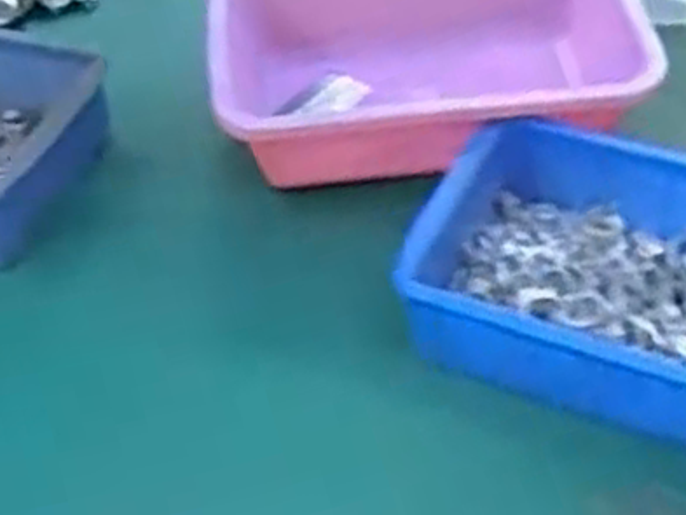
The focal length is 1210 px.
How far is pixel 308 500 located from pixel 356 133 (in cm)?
24.2

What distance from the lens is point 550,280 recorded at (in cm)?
75.2

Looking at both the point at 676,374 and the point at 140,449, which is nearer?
the point at 676,374

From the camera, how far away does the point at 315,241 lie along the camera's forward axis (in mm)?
839

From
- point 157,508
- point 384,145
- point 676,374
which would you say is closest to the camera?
point 676,374

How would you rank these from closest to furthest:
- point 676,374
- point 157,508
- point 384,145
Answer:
point 676,374
point 157,508
point 384,145

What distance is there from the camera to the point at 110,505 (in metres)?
0.74

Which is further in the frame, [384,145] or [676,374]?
[384,145]

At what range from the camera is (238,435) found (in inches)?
29.48

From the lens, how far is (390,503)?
28.73 inches

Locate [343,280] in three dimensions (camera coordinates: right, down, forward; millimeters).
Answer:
(0, 15, 796)

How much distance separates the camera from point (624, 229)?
2.588 ft

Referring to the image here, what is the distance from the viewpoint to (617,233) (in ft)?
2.58

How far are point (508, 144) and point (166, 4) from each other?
40.2 cm

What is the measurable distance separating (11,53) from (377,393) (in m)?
0.39

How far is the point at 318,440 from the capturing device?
0.74m

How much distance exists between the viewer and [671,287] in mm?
750

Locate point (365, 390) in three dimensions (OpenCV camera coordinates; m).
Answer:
(0.014, 0.081, 0.743)

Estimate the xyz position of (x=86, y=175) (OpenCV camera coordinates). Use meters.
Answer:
(-0.193, -0.062, 0.903)

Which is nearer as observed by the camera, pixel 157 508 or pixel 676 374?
pixel 676 374

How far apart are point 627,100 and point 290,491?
328 millimetres

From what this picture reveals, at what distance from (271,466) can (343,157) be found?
22.1 centimetres

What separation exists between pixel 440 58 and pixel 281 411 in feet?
1.06
